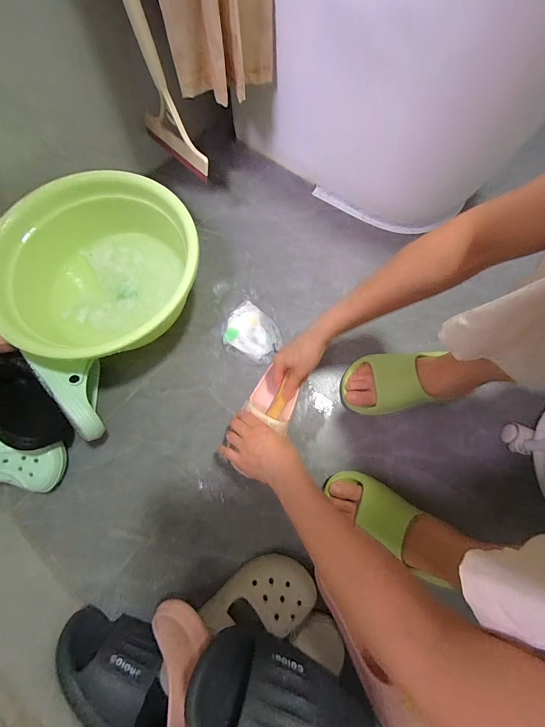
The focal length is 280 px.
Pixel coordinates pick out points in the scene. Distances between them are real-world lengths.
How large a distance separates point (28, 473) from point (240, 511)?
1.173 feet

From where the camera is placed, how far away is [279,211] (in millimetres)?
690

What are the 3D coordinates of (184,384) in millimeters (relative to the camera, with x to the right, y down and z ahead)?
(-174, 41, 559)

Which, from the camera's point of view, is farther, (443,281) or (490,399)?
(490,399)

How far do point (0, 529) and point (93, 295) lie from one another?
435 millimetres

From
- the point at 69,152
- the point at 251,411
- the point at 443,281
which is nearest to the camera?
the point at 443,281

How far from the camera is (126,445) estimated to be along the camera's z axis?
52.6 centimetres

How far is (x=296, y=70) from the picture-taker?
57.5 cm

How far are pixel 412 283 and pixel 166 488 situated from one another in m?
0.514

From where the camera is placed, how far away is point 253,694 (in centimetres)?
31.7

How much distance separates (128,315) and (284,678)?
0.608 meters

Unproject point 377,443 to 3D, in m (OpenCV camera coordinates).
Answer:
(0.195, 0.148, 0.525)

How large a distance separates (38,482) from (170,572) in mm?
266

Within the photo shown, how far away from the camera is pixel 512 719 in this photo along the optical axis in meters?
0.147

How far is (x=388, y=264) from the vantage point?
1.173 ft

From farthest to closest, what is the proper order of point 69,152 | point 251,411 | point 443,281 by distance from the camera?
point 69,152
point 251,411
point 443,281

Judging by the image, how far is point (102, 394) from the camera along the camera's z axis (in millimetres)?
542

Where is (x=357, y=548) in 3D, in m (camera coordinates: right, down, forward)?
(0.077, 0.169, 0.258)

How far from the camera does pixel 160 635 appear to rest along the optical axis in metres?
0.387

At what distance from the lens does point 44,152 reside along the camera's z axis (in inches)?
21.39

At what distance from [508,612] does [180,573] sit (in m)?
0.454

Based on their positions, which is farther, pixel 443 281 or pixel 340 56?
pixel 340 56

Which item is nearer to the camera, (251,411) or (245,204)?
(251,411)
